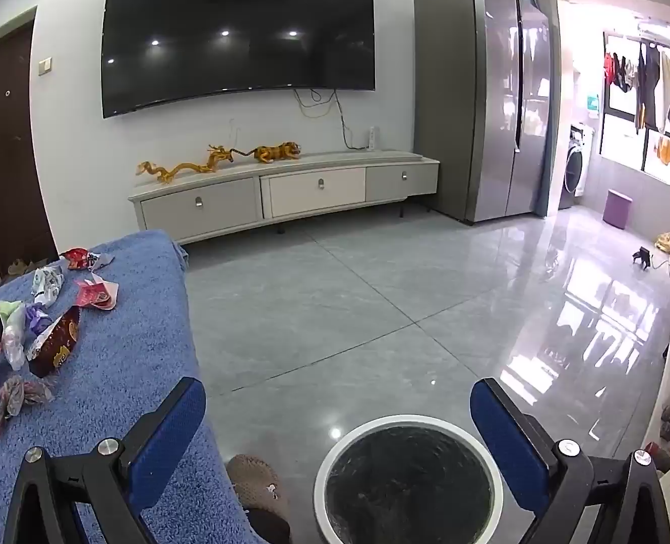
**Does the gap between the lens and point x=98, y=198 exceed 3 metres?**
No

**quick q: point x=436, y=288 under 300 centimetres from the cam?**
Yes

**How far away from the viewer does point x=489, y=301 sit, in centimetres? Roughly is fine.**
113 centimetres

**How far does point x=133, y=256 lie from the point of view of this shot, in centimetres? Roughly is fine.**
43 centimetres

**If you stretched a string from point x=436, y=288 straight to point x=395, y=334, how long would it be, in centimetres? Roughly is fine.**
36 centimetres

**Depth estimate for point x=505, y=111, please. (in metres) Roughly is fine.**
1.55 metres

